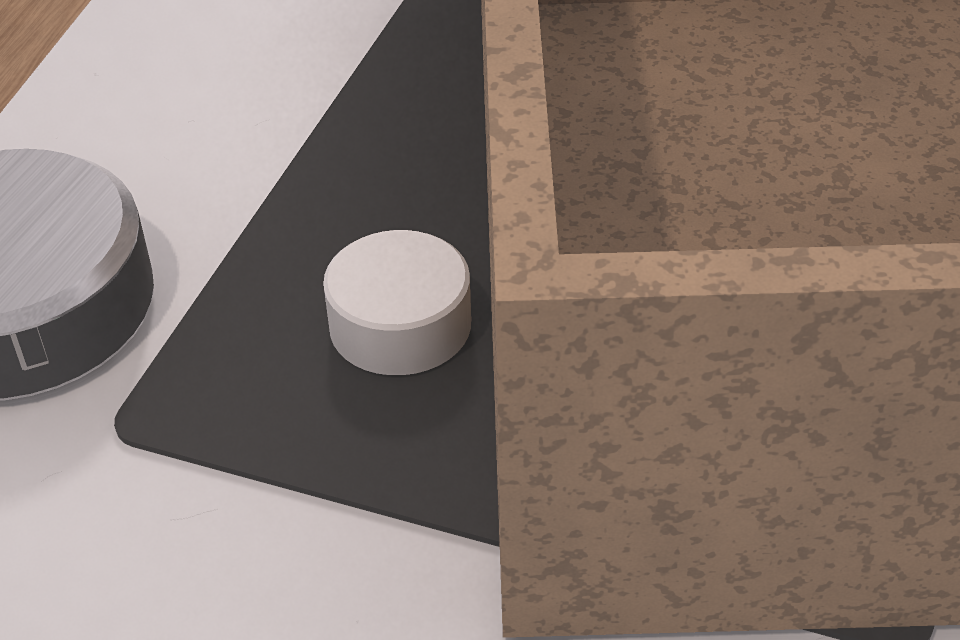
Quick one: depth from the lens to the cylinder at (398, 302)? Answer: 439 mm.
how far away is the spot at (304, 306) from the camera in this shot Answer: 470 mm.
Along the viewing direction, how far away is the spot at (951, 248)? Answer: 305 mm.
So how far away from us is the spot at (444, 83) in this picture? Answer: 553 mm.
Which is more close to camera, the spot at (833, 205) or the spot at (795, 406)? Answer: The spot at (795, 406).
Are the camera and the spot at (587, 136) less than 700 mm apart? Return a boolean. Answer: True
